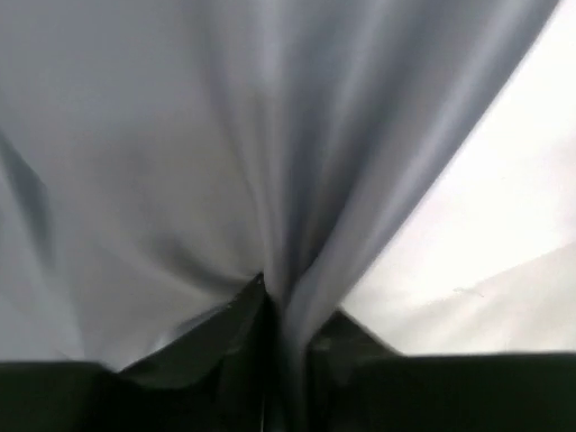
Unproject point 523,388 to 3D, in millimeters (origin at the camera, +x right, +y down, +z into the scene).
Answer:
(17, 13, 31)

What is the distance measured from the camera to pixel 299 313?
0.11m

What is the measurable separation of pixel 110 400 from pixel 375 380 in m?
0.02

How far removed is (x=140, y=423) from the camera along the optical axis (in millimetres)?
41

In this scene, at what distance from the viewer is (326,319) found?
3.93 inches

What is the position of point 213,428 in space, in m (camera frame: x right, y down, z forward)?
(-0.010, 0.028, 0.057)

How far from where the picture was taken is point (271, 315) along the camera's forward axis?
0.12m

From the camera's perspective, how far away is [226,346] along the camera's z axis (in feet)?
0.28

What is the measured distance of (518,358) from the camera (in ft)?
0.11

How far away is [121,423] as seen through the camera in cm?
3.7

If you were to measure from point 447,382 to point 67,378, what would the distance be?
28 millimetres

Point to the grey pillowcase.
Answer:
(277, 129)

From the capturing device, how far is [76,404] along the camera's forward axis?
3.2 cm
